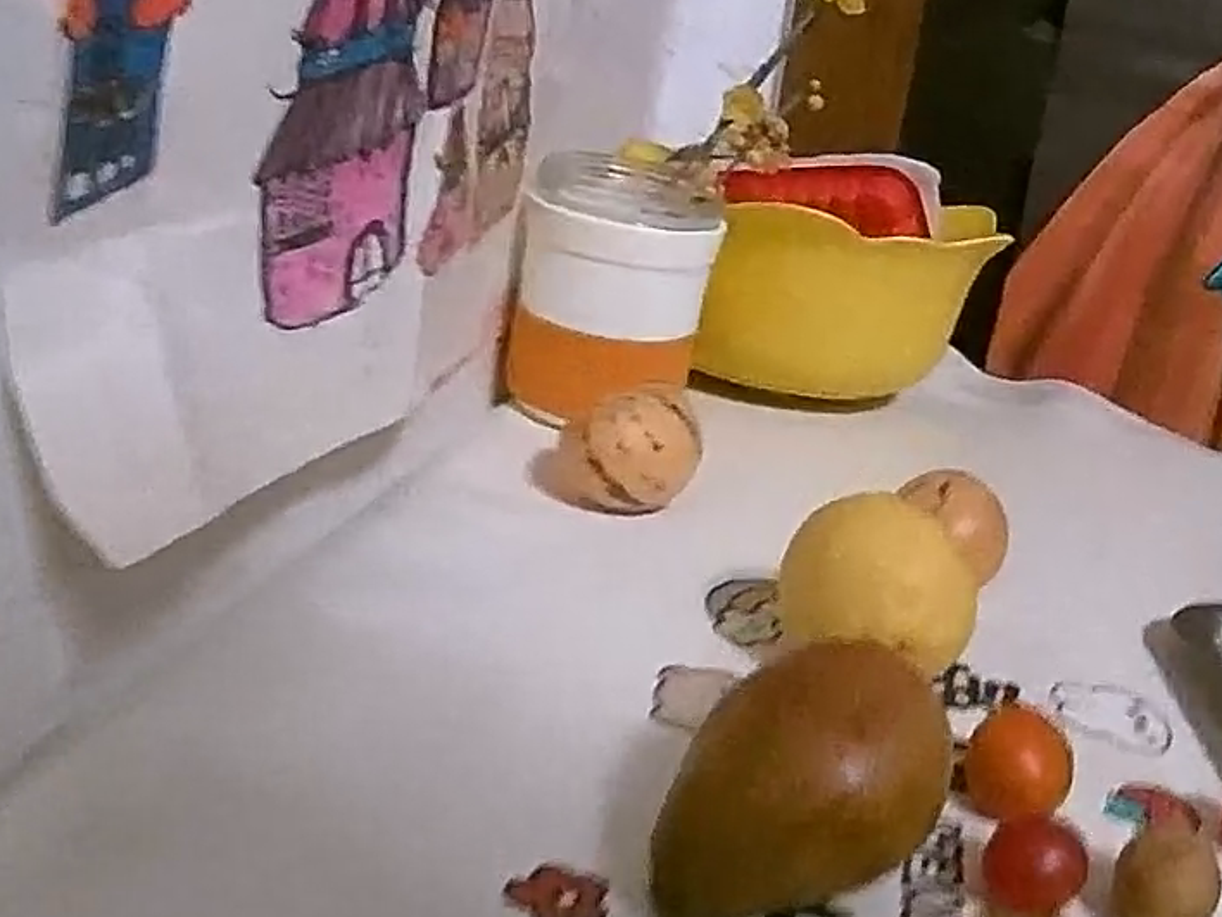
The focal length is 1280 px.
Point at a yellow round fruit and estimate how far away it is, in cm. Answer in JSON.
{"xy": [879, 582], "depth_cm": 34.3}
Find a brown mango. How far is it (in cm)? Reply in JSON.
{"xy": [801, 809], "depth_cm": 24.8}
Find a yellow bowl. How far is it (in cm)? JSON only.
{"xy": [841, 297], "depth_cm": 56.4}
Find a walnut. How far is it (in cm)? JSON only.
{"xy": [629, 449], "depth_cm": 43.8}
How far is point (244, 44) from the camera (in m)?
0.268
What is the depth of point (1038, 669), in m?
0.404
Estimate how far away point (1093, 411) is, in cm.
71.7
